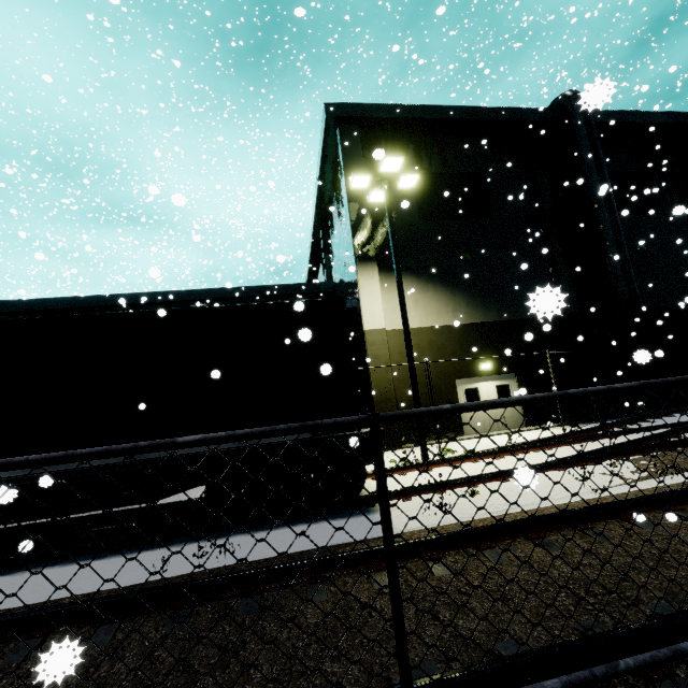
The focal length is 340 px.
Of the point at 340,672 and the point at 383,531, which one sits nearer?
the point at 383,531

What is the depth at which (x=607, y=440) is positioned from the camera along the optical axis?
1002cm

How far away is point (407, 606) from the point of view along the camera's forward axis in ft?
11.1

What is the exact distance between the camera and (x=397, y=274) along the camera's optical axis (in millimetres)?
11758

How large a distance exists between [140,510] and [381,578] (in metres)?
6.37

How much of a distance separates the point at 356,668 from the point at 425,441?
28.1ft

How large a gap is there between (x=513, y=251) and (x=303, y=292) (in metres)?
13.6

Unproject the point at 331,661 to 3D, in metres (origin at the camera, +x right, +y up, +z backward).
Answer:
(-0.10, -2.58, -2.79)

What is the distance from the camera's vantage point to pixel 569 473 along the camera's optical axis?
21.5 ft

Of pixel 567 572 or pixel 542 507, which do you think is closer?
pixel 567 572

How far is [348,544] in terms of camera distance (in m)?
5.23

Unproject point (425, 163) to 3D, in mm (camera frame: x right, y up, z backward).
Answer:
(4059, 9005, -17203)

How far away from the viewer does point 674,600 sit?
3.03 meters

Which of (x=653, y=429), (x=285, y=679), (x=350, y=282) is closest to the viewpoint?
(x=285, y=679)

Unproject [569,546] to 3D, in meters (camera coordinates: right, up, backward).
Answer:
(2.74, -2.47, -4.19)

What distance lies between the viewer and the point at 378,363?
47.7 feet

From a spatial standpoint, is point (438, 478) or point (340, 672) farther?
point (438, 478)

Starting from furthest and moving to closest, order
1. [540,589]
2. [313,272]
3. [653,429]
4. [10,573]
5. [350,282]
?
1. [313,272]
2. [350,282]
3. [653,429]
4. [10,573]
5. [540,589]

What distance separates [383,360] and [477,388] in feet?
15.5

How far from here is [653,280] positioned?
18000 millimetres

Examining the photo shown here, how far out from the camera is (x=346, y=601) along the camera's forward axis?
3596 mm

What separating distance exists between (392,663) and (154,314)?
244 inches

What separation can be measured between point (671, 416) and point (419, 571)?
1403cm
